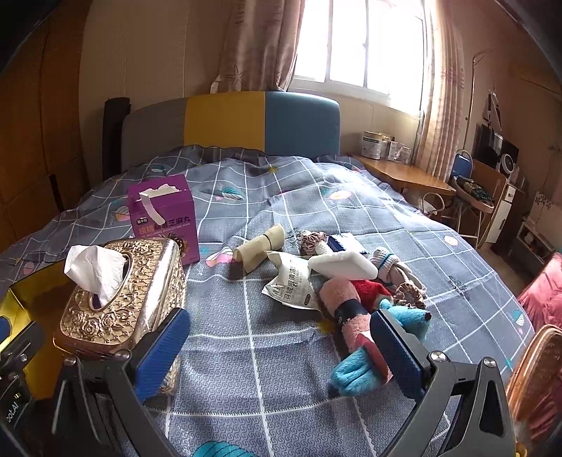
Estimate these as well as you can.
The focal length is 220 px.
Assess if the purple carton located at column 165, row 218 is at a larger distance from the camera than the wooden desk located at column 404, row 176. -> no
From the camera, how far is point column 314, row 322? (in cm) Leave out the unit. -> 28.0
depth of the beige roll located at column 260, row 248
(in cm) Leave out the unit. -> 36.2
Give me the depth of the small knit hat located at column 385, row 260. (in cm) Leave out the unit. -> 33.9
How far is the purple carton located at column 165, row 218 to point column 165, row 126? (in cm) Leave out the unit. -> 83.6
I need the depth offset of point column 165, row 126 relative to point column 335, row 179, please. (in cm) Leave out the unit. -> 17.2
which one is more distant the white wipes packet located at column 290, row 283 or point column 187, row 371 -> white wipes packet located at column 290, row 283
